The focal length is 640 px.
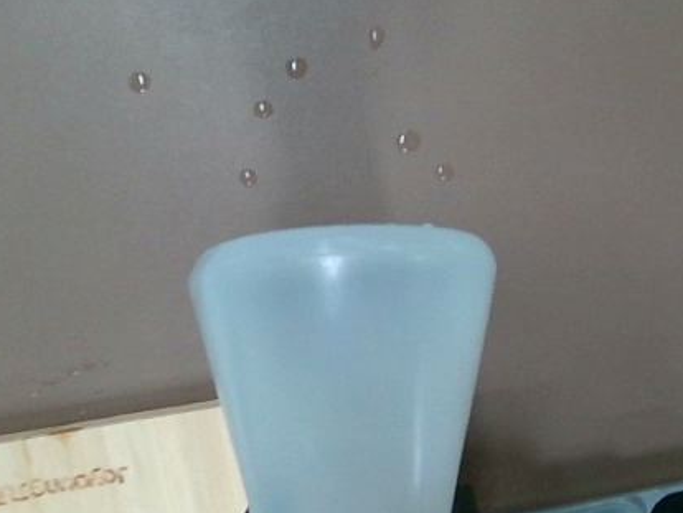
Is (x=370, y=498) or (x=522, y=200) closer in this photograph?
(x=370, y=498)

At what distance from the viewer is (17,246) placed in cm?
33.2

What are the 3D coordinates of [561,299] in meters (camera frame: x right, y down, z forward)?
(0.123, 0.024, 0.346)

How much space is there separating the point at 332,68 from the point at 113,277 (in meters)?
0.153

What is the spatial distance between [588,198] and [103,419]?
0.925ft

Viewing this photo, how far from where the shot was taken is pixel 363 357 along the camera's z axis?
124 millimetres

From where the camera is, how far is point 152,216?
0.333 metres

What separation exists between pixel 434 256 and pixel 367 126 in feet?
0.708

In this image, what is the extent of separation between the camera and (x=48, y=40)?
0.321 meters

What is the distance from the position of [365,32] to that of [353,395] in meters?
0.245

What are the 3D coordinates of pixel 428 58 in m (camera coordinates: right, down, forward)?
(0.045, -0.101, 0.328)

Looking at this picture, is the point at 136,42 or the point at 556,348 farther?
the point at 556,348

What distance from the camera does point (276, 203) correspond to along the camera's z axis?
33.4 cm

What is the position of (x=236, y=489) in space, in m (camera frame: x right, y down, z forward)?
(-0.054, 0.121, 0.334)

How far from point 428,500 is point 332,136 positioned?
0.763ft

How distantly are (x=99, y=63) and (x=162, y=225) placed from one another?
8.2 centimetres

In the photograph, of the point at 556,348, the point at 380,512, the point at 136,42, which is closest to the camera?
the point at 380,512

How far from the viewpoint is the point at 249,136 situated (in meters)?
0.330

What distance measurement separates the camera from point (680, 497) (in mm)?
339

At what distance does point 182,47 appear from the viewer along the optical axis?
1.063 ft

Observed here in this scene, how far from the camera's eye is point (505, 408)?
351 mm

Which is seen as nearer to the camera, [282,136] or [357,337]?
[357,337]

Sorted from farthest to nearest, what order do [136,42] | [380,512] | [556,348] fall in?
[556,348] > [136,42] > [380,512]
